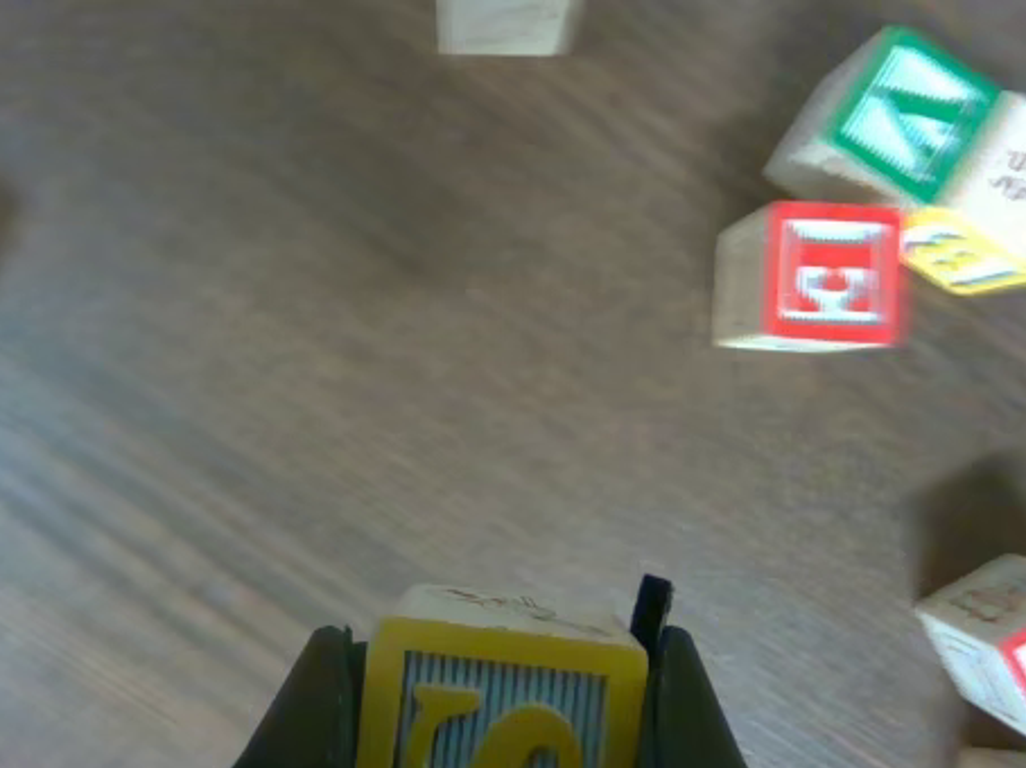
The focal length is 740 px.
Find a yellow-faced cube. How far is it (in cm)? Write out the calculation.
Position in the image: (502, 676)
Opposite edges: (365, 695), (637, 723)
Size in pixels = sqrt((637 - 365)**2 + (723 - 695)**2) = 273 px
Physical size ~ 2.8 cm
Distance from the camera = focal length * physical size / size in pixels = 740 * 2.8 / 273 = 7.6 cm
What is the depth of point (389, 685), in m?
0.074
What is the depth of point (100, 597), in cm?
19.4
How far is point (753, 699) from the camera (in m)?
0.195
